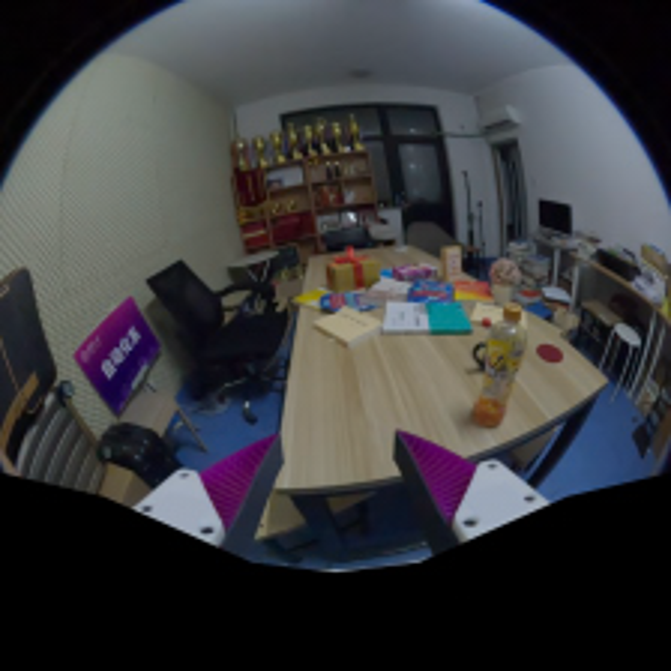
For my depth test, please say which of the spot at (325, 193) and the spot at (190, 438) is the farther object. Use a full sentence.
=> Ranking the spot at (325, 193) and the spot at (190, 438) by depth, the farther comes out as the spot at (325, 193).
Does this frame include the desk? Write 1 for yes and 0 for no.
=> 1
